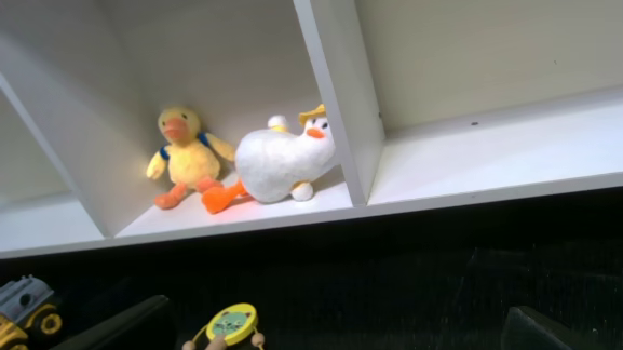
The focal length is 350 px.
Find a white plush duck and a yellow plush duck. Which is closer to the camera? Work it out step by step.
White plush duck: pixel (282, 158), depth ≈ 30.8 cm
Yellow plush duck: pixel (195, 165), depth ≈ 39.5 cm
Comparison: 30.8 < 39.5
Closer: white plush duck
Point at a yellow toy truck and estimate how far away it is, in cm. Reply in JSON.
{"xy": [29, 318], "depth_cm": 39.5}
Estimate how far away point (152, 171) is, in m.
0.402
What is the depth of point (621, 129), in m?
0.274
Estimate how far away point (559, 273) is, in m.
0.271
